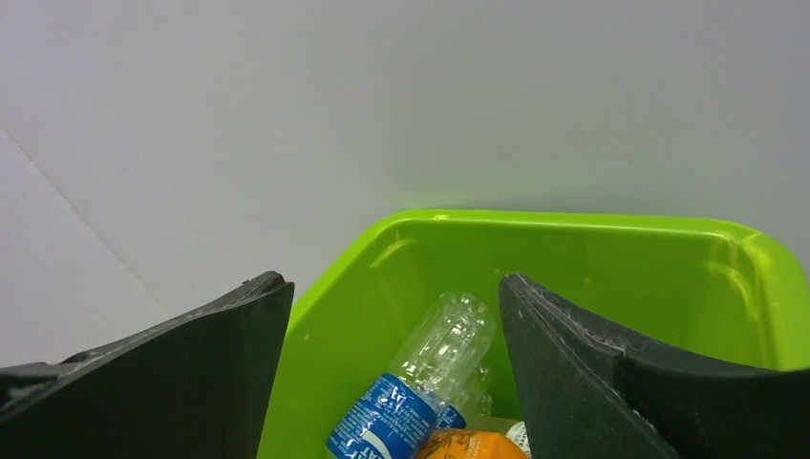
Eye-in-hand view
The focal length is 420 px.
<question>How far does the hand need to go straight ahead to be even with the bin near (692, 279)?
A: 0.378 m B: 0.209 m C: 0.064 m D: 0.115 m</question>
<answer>C</answer>
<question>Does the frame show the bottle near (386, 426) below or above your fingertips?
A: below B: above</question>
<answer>A</answer>
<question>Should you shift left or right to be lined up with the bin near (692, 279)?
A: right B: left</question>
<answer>A</answer>
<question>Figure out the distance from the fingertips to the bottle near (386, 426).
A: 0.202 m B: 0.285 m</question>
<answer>A</answer>
